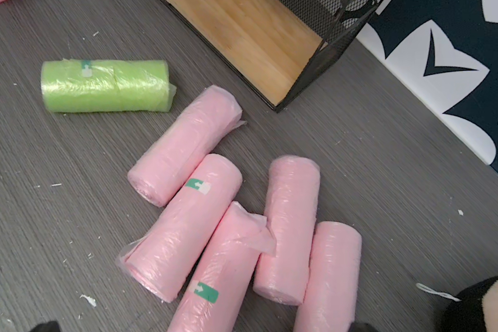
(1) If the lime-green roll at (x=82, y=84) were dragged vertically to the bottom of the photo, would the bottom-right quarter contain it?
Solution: No.
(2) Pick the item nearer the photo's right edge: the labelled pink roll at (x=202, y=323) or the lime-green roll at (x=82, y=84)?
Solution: The labelled pink roll.
